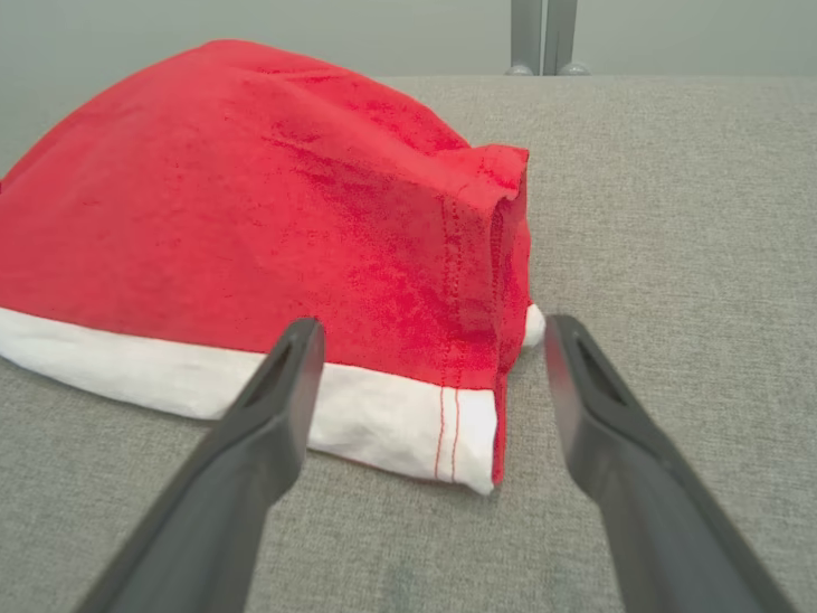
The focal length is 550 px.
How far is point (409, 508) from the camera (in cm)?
18.5
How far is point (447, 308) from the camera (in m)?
0.190
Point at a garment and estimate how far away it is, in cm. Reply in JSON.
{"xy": [252, 197], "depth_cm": 21.2}
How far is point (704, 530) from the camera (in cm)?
6.7
